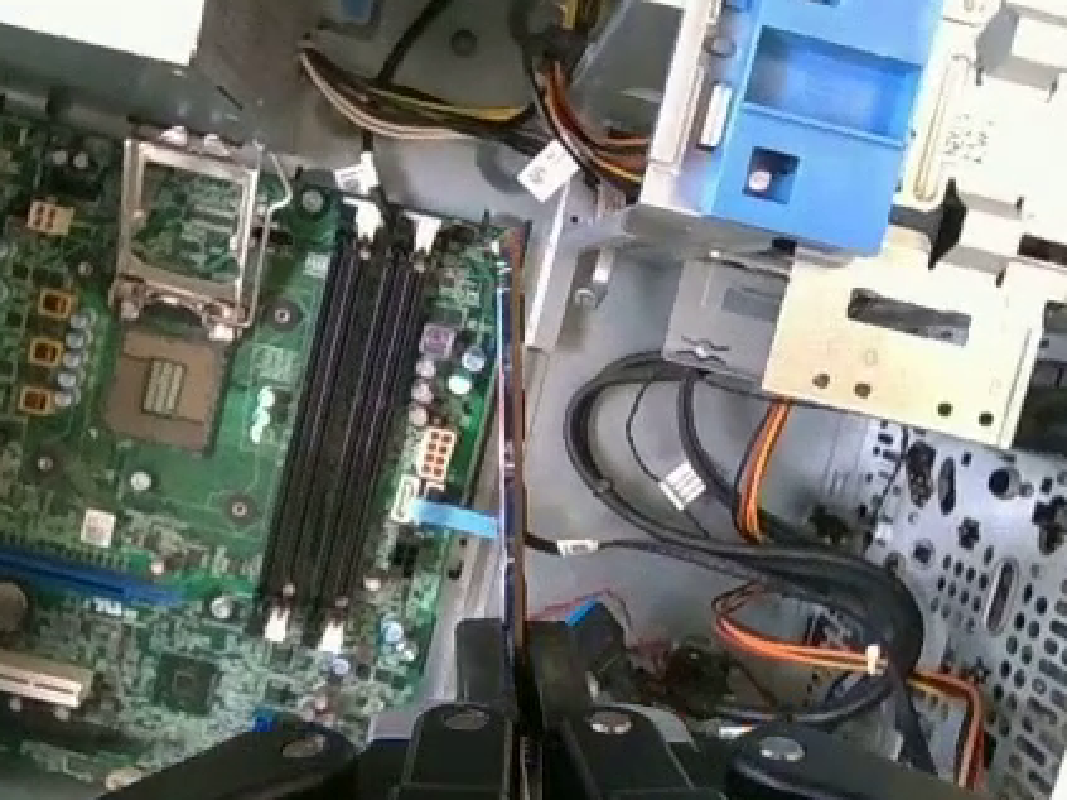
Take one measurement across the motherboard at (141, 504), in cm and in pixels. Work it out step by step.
Physical size ~ 24.5 cm
Endpoints: (91, 777), (209, 145)
Size in pixels = sqrt((209 - 91)**2 + (777 - 145)**2) = 643 px
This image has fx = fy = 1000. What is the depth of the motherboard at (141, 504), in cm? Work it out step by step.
Distance = focal length * physical size / size in pixels = 1000 * 24.5 / 643 = 38.1 cm
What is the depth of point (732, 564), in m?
0.351
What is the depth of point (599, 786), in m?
0.101
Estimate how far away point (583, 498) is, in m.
0.389
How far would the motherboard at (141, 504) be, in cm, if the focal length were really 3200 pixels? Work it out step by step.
Distance = focal length * physical size / size in pixels = 3200 * 24.5 / 643 = 121.9 cm
